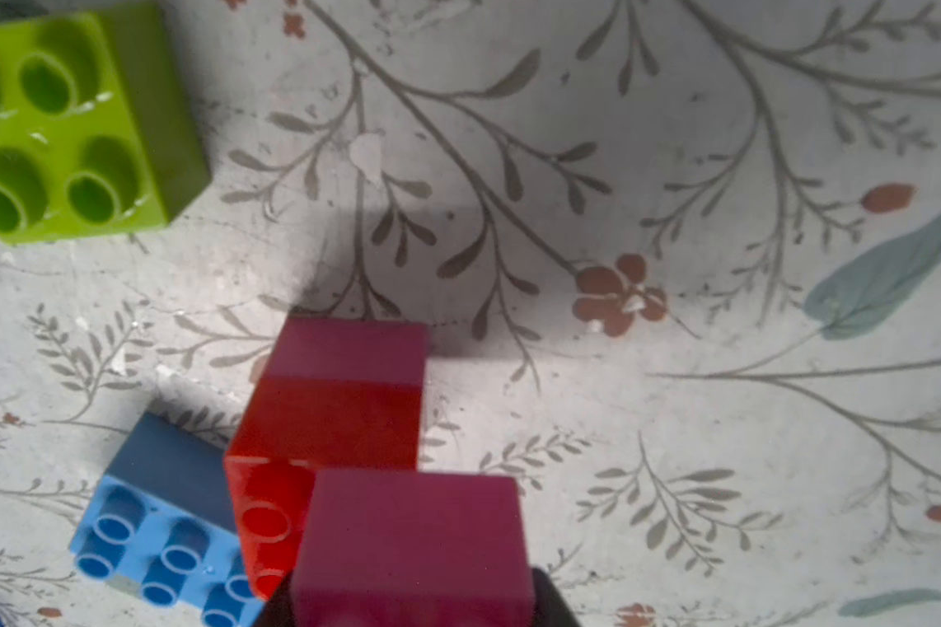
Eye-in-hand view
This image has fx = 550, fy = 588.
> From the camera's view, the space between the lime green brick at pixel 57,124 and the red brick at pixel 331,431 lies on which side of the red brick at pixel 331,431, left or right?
Left.
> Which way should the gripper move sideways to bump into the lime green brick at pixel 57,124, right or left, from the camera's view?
Left.
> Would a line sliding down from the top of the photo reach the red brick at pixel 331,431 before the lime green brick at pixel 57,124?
No.
